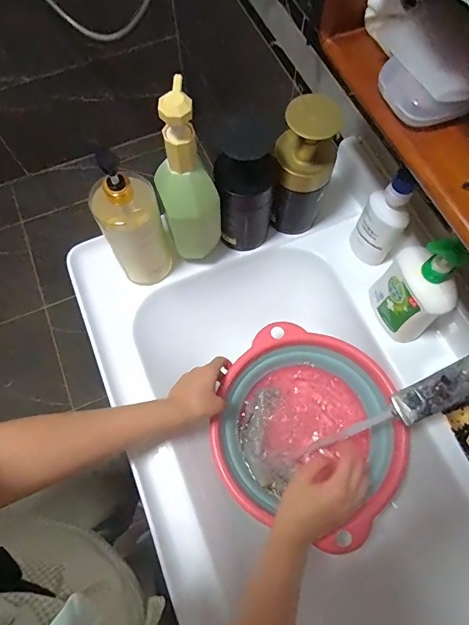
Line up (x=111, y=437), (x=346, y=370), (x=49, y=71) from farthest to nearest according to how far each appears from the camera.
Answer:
(x=49, y=71), (x=346, y=370), (x=111, y=437)

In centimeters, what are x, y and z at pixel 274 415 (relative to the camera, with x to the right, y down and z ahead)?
(6.3, 16.1, 62.2)

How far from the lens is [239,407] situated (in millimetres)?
627

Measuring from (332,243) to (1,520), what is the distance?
59.3 cm

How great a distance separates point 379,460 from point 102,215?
1.655 feet

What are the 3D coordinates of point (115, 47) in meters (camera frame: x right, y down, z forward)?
(-0.381, -0.854, 1.281)

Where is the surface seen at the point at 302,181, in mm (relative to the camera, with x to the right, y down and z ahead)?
(90, -174, 529)

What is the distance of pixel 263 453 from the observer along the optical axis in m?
0.599

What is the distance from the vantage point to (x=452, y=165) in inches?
13.70

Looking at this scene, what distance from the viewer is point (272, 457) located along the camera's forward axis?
600 mm

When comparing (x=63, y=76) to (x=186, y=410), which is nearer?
(x=186, y=410)

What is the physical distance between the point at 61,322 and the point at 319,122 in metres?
1.332

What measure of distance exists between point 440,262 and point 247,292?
32.3cm

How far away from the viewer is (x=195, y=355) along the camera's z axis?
0.728 metres

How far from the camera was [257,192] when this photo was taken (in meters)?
0.531

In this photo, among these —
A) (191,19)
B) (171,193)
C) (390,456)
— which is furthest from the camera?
(191,19)

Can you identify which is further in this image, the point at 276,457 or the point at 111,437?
the point at 276,457

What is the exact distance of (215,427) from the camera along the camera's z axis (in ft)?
1.889

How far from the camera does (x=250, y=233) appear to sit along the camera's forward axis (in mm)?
606

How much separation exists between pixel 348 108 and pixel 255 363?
1.418ft

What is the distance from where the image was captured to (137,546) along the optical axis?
69.8 cm

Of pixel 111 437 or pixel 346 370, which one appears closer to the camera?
pixel 111 437

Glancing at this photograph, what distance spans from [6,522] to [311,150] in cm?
57.9
